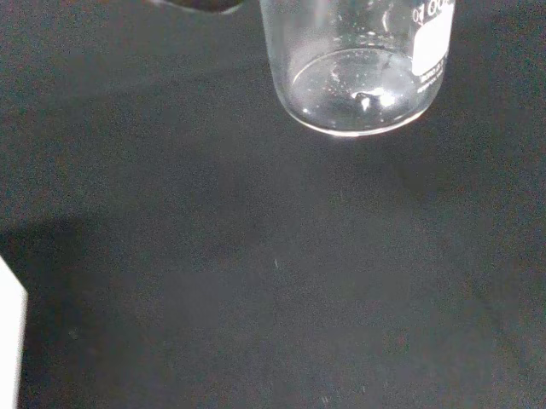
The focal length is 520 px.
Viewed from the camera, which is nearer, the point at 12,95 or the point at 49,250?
the point at 49,250

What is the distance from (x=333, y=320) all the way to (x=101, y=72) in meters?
0.29

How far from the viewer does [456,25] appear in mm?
433

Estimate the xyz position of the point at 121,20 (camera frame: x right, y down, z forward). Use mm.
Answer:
(-118, -143, 405)

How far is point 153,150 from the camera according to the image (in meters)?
0.35

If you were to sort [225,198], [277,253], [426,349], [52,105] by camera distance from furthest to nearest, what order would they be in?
[52,105] → [225,198] → [277,253] → [426,349]

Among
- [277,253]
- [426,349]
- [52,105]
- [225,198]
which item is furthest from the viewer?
[52,105]

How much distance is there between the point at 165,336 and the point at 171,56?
0.855ft

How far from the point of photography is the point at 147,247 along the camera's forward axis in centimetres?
29.0

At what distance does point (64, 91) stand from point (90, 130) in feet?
0.23

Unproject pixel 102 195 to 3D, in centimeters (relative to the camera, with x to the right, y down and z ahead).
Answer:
(-10.6, -0.6, 32.3)

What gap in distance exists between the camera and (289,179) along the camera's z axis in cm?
31.9

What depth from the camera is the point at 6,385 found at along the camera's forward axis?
0.734 feet

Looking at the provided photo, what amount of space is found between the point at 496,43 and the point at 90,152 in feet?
1.04

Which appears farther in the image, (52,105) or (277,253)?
(52,105)

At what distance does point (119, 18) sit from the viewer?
0.40 metres

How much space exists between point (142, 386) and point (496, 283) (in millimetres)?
174

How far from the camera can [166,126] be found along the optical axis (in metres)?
0.37

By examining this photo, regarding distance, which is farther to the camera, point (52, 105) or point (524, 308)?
point (52, 105)

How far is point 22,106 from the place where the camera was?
40.0cm

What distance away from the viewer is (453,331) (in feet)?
0.79

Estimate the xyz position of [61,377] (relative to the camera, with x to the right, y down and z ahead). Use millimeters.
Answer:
(-97, 79, 240)

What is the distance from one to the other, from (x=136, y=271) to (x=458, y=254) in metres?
0.17
